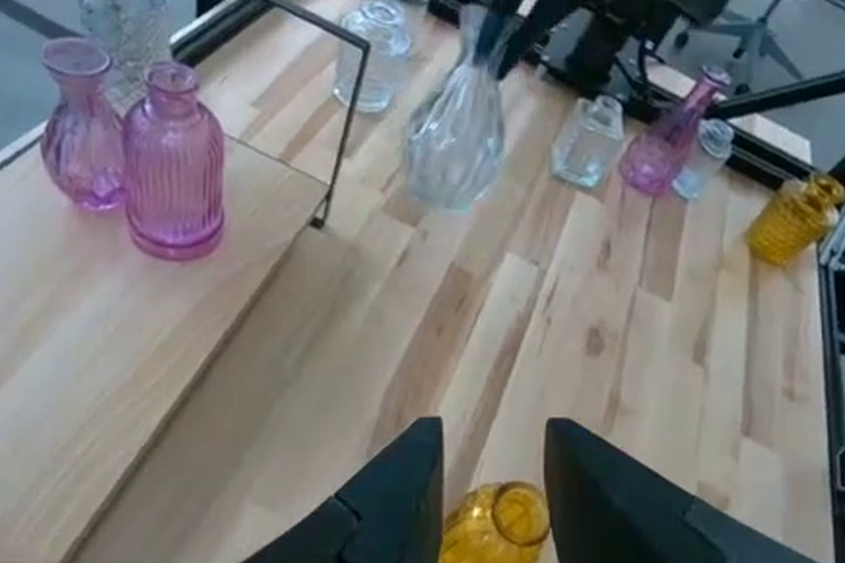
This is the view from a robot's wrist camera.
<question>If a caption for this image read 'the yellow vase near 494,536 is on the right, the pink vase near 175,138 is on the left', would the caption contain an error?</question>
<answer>no</answer>
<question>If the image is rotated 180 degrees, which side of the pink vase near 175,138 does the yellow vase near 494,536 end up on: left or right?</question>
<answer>left</answer>
